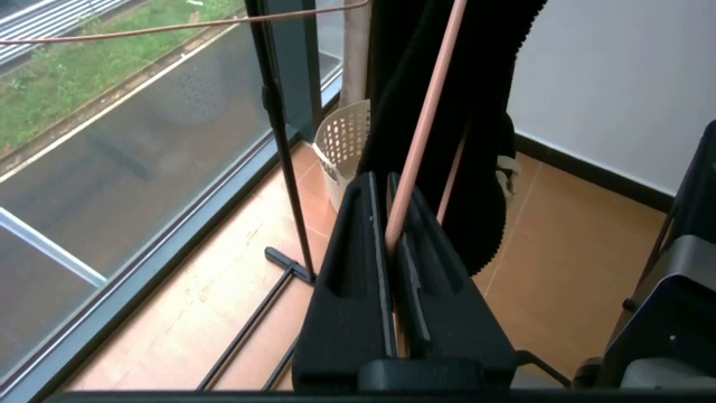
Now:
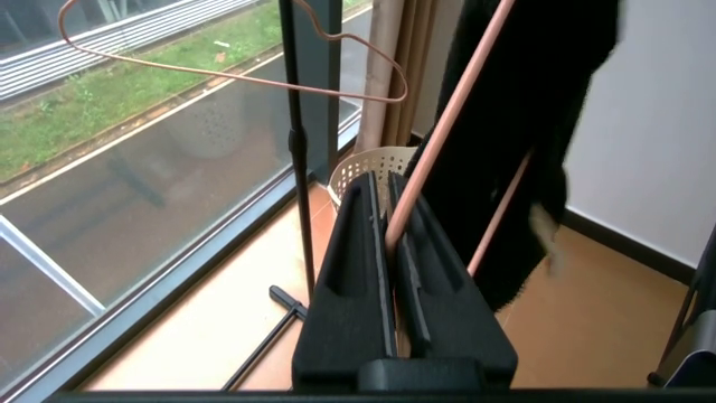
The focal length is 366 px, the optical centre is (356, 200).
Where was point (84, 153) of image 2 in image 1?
[66, 131]
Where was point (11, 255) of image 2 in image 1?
[6, 236]
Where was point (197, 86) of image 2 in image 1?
[174, 51]
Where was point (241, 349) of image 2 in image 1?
[243, 309]
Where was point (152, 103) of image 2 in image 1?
[129, 72]
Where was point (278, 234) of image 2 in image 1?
[267, 197]
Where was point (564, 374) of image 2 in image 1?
[548, 311]
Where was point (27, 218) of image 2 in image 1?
[16, 201]
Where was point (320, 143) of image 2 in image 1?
[303, 102]
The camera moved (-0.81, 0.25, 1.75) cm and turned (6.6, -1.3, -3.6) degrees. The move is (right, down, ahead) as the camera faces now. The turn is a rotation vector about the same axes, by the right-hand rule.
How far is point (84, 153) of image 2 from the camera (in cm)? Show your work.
Match in image 1: (66, 131)
Lens distortion: small
With the camera's turn undone = (66, 131) rotated by (-6.6, 1.3, 3.6) degrees = (88, 158)
Disparity in y = 158 - 153 = 5 px, too small to triangulate
Depth ≈ 87.2 cm
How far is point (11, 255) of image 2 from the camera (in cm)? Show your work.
Match in image 1: (6, 236)
Lens distortion: too large to triangulate
Depth ≈ 84.1 cm
